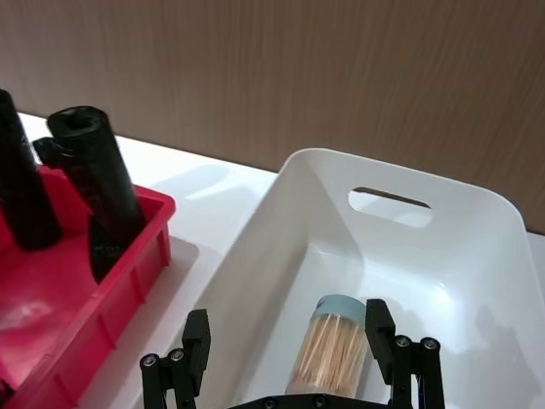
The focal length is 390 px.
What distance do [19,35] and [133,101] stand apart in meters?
0.17

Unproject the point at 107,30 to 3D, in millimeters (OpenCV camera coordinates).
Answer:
(-204, -216, 473)

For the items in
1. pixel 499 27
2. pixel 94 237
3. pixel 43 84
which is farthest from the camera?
pixel 43 84

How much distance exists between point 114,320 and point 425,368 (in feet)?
0.82

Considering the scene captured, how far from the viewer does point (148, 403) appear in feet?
0.41

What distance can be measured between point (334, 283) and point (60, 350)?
242mm

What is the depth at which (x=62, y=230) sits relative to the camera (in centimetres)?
40.0

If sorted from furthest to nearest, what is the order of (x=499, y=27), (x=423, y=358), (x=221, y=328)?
1. (x=499, y=27)
2. (x=221, y=328)
3. (x=423, y=358)

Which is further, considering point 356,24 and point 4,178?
point 356,24

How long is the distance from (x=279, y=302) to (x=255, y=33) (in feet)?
0.95

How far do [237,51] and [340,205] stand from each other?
216 mm

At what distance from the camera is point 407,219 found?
0.37 meters

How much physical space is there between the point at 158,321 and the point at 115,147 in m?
0.16

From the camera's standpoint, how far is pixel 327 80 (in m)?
0.43

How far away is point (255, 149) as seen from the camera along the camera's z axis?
51.7 cm

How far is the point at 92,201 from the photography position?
0.30 meters

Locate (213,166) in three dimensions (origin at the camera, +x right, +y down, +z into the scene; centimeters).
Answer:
(-8.1, -5.3, 52.9)

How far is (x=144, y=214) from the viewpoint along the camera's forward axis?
337 millimetres

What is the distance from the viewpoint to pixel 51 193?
1.259ft

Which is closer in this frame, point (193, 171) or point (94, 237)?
point (94, 237)

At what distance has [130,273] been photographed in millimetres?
312

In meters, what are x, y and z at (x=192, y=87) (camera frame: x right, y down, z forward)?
(-0.101, -0.149, 0.487)
